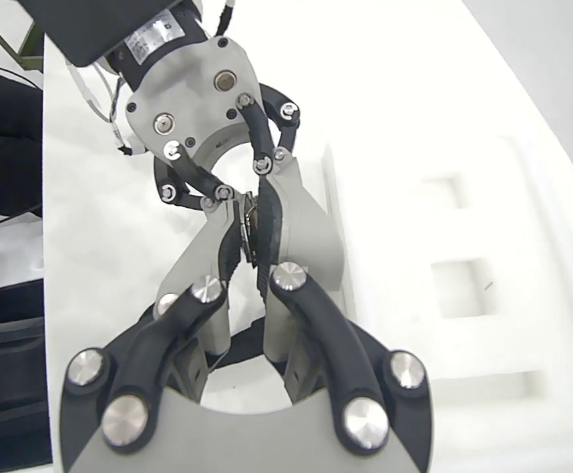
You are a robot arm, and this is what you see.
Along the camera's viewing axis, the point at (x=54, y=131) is 15 inches out.
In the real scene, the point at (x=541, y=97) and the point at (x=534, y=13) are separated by 18 inches, point to point.
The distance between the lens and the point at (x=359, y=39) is 16 inches.
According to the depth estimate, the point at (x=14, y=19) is 44 inches from the camera.
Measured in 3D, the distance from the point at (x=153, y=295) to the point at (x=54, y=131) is 10 inches.
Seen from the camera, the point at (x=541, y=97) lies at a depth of 44 inches.
